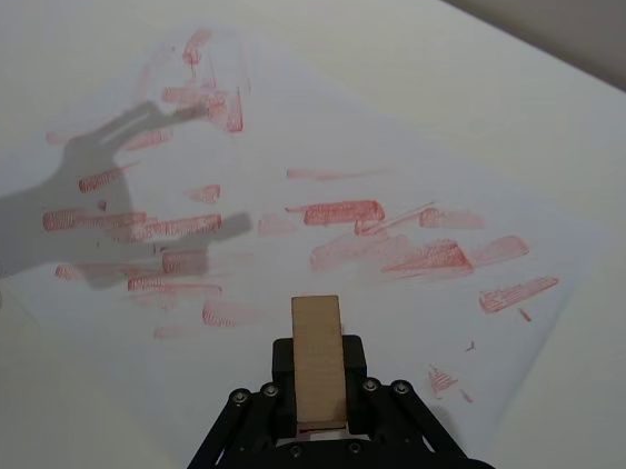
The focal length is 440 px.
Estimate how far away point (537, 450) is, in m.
0.174
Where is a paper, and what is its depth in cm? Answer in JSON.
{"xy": [157, 237], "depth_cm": 23.3}
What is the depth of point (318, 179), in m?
0.237
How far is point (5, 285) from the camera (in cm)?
23.3
